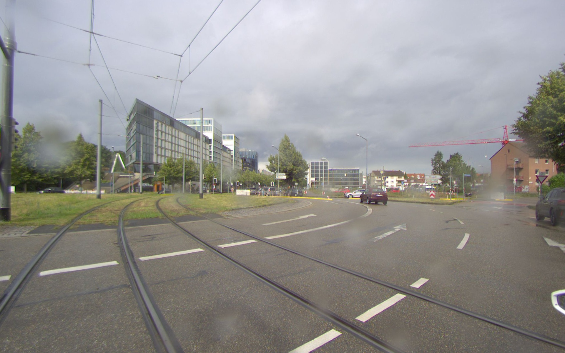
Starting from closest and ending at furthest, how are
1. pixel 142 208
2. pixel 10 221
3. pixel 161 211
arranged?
pixel 10 221 < pixel 161 211 < pixel 142 208

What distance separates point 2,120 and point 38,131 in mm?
61811

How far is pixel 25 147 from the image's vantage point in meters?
54.2

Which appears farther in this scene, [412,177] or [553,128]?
[412,177]

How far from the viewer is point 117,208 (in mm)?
15742

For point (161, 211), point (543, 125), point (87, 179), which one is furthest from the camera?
point (87, 179)

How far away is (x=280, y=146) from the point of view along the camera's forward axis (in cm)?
7379

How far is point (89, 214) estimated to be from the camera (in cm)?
1294

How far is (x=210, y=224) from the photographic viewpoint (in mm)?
10208

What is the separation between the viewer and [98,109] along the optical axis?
2598 centimetres

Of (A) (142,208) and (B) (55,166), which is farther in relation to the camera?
(B) (55,166)

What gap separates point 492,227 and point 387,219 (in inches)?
143

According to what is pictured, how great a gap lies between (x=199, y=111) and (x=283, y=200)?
1328cm

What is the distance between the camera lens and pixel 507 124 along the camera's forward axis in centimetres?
2446

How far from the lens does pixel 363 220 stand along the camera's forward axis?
11.9 m

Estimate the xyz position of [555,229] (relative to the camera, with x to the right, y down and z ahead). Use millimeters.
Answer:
(10404, 1878, 11141)

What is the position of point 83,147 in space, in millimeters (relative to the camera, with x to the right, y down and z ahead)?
(-42098, -6290, 60539)

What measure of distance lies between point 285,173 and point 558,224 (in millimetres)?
62103

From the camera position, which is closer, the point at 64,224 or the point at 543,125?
the point at 64,224

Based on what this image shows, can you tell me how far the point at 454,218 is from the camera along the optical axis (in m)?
31.7

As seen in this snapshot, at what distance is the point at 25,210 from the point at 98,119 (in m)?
16.7

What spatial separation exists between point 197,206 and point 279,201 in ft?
21.1

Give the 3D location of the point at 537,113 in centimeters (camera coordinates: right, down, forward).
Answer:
(1824, -449, 2087)
